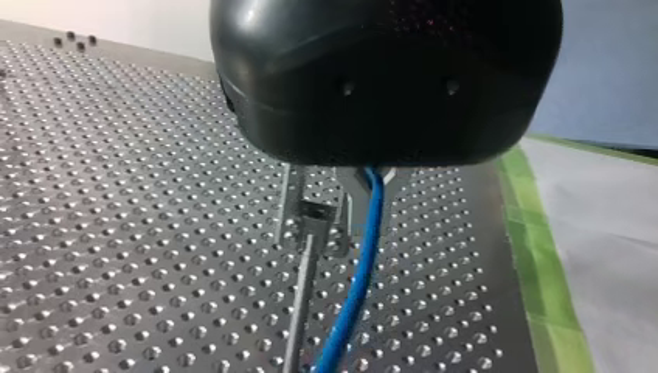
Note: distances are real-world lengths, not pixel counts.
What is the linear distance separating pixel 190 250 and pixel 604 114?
0.626m

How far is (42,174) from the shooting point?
15.17 inches

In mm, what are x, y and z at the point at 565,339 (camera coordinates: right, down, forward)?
(162, 97, 333)

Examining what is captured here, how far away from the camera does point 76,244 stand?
1.077ft

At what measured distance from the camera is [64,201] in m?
0.363

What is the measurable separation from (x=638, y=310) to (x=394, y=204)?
8.44 inches

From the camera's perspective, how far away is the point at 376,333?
0.308 m

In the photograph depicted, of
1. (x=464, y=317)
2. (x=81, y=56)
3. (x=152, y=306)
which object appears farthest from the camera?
(x=81, y=56)

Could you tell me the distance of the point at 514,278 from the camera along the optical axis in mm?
376

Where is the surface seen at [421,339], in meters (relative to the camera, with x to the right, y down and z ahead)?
(0.057, 0.091, 0.310)

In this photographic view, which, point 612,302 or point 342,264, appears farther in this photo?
point 612,302

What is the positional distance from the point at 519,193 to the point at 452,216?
10.2 cm

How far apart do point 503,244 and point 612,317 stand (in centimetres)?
9.7

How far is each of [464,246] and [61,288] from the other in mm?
303

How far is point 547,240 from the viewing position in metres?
0.430

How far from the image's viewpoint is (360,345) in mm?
298

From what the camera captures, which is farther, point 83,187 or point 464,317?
point 83,187

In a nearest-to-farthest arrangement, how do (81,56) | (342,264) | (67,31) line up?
(342,264)
(81,56)
(67,31)

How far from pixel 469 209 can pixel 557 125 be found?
31.4 cm

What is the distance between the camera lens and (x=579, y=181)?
0.544 meters

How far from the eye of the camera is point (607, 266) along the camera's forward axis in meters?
0.421

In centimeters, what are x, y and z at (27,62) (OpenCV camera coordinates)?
(-35.7, -16.0, 54.8)

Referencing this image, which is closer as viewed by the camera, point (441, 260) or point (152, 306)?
point (152, 306)
